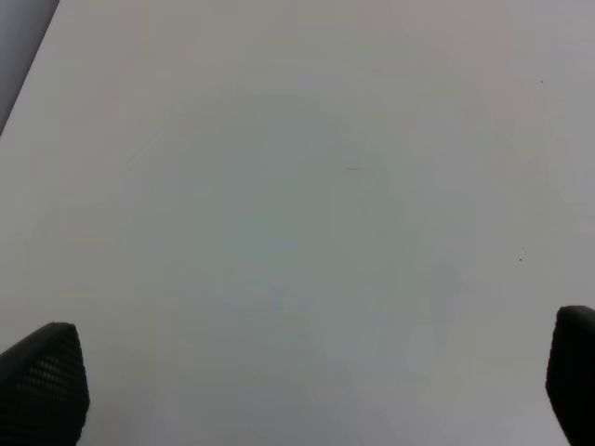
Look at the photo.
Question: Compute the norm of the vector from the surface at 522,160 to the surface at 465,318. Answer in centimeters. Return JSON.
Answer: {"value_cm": 15.2}

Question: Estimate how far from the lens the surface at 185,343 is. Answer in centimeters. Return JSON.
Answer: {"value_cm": 37.4}

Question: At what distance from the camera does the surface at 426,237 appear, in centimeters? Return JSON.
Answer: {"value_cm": 42.0}

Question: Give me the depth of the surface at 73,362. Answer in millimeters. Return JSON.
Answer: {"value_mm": 116}

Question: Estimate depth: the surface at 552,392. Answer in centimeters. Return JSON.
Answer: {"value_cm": 12.0}

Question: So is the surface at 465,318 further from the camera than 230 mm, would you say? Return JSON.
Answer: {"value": true}

